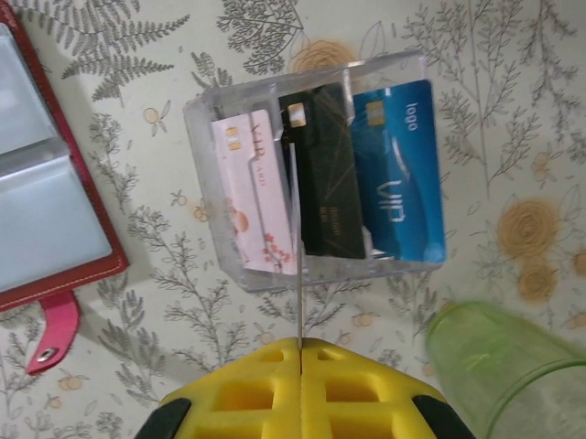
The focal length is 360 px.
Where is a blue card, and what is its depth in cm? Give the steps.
Location: (398, 168)
Edge pixels: (389, 87), (405, 261)
Span in pixels = sqrt((405 - 389)**2 + (261 - 87)**2) = 175 px
Real span ~ 8.5 cm
Depth = focal length * real span / span in pixels = 360 * 8.5 / 175 = 17.5 cm
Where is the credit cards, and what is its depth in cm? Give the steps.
Location: (302, 147)
Edge pixels: (310, 90), (334, 256)
Span in pixels = sqrt((334 - 310)**2 + (256 - 90)**2) = 168 px
Real span ~ 8.3 cm
Depth = focal length * real span / span in pixels = 360 * 8.3 / 168 = 17.8 cm
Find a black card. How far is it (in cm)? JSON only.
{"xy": [325, 210], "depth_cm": 18.4}
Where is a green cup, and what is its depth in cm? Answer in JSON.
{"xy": [494, 375], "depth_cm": 18.2}
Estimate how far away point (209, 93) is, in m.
0.202
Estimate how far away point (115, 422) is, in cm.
24.8
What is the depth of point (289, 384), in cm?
6.7
